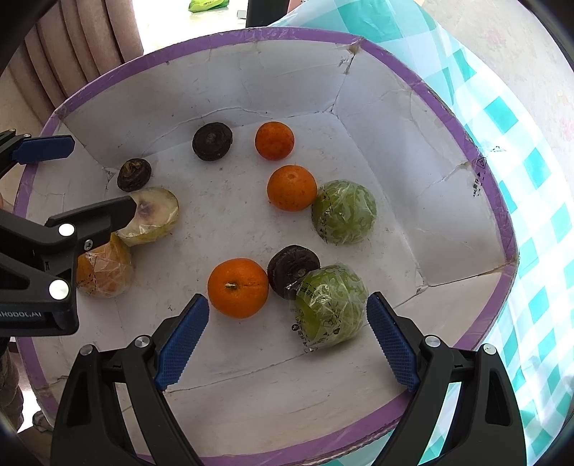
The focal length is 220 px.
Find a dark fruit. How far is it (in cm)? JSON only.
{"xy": [292, 265], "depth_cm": 16.2}
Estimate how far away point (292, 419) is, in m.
0.079
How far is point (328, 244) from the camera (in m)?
0.198
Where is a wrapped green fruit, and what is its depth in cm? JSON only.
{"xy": [330, 305], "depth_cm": 13.5}
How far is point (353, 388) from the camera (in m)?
0.091
